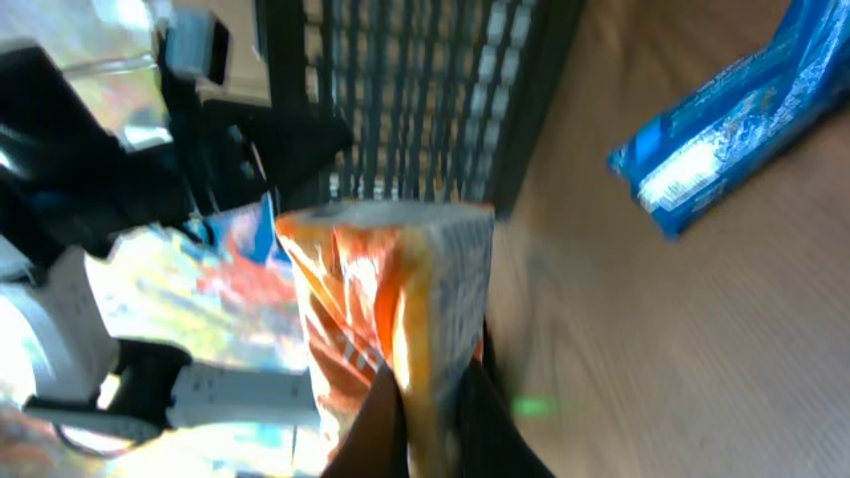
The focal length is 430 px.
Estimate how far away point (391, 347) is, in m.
0.080
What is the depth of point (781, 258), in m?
0.173
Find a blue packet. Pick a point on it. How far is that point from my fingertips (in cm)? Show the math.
Where the fingertips would meet: at (420, 395), depth ~ 9.5 cm
Blue packet: at (709, 141), depth ~ 17.7 cm
Ahead = object depth - fingertip depth = 17.7 - 9.5 = 8.2 cm
Right of the fingertips ~ 12.0 cm
Down from the fingertips ~ -7.5 cm
Total distance = sqrt(ahead**2 + right**2 + down**2) = sqrt(8.2**2 + 12.0**2 + (-7.5)**2) = 16.4 cm
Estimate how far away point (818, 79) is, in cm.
13.8
